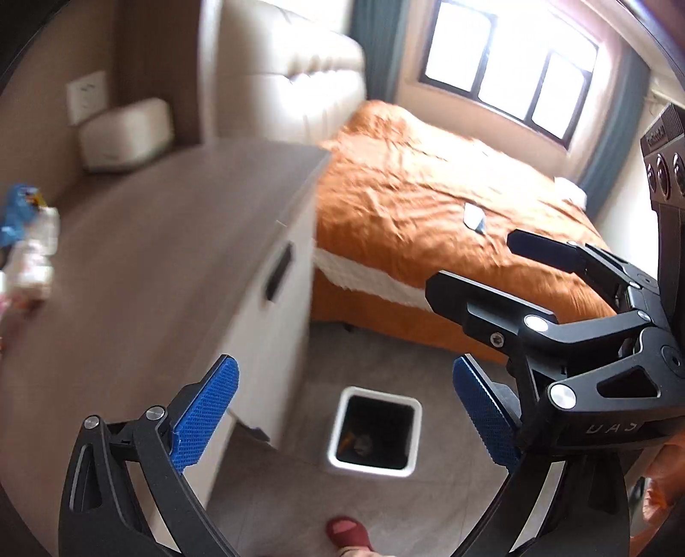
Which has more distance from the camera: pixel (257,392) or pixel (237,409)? pixel (257,392)
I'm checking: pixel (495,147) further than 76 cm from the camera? yes
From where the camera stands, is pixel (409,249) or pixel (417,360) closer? pixel (409,249)
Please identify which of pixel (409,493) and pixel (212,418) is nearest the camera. pixel (212,418)
